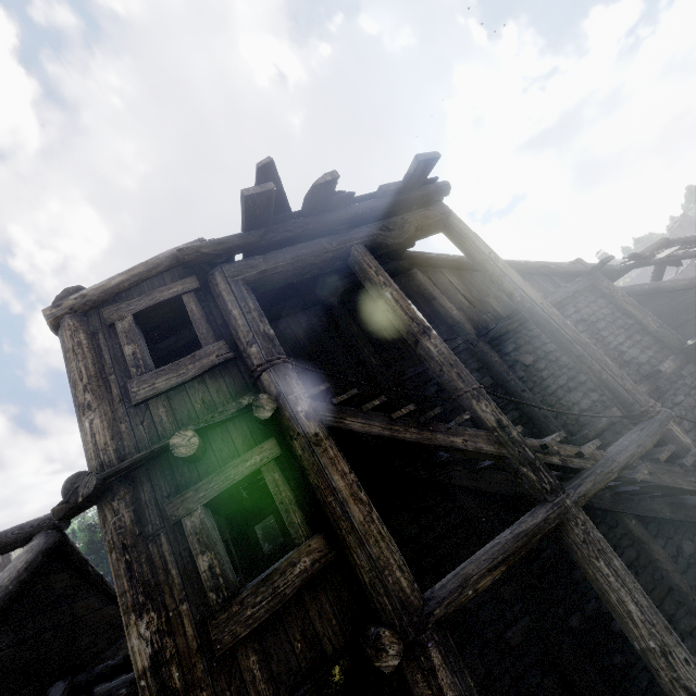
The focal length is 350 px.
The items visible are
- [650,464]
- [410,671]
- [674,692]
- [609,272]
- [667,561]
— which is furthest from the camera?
[609,272]

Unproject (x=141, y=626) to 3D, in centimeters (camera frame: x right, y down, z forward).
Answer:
(-193, 261, 326)

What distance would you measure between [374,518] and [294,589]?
42.8 inches

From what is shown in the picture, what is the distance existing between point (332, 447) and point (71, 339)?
146 inches

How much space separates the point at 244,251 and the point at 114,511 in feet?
12.6

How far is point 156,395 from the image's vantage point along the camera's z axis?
175 inches

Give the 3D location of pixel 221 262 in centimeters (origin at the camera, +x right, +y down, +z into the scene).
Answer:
(-197, -133, 541)

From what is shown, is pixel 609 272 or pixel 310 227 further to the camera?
pixel 609 272

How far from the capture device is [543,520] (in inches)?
163

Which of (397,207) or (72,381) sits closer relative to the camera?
(72,381)

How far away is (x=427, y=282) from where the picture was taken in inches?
343

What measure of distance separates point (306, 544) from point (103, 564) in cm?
4458

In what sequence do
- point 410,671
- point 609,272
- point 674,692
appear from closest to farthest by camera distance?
1. point 410,671
2. point 674,692
3. point 609,272

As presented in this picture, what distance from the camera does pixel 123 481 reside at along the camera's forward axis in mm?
3896

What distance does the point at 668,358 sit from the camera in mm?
8695

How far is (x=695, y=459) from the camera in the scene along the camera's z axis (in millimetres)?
4906

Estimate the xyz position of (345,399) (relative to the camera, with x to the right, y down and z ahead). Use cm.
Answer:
(-4, 68, 461)

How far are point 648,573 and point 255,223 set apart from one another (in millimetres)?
9031

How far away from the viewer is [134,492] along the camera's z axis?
390cm

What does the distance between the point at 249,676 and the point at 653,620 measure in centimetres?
425

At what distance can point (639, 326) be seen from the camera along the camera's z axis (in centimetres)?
921

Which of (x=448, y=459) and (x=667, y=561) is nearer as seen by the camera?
(x=448, y=459)

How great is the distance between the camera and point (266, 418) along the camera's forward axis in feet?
14.0
